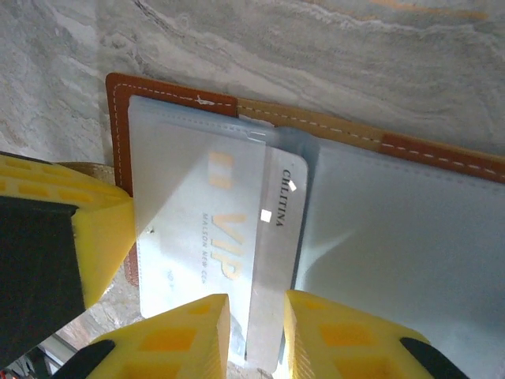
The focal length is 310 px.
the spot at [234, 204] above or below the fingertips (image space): above
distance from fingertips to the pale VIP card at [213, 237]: 2.7 cm
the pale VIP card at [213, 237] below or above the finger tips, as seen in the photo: above
